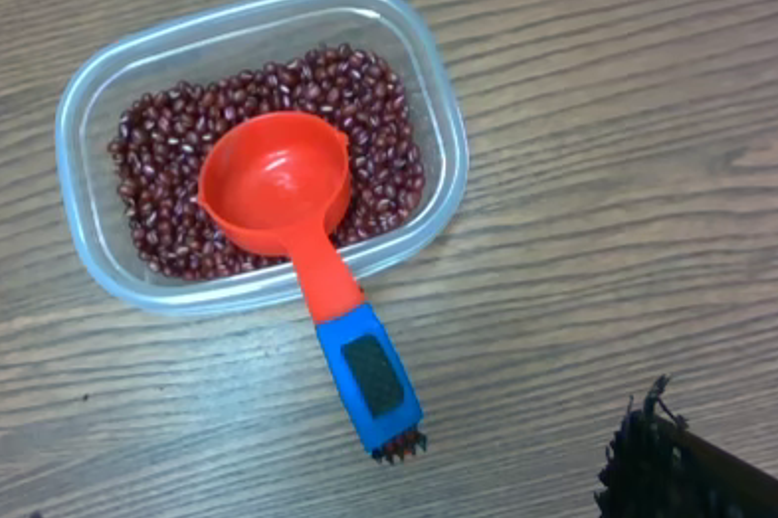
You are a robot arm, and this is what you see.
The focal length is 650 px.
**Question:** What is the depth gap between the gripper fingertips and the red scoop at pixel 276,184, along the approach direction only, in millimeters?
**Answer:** Roughly 198 mm

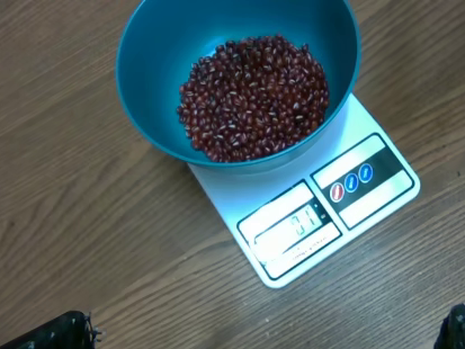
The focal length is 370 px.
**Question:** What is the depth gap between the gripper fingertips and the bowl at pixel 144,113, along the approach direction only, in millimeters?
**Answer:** Roughly 196 mm

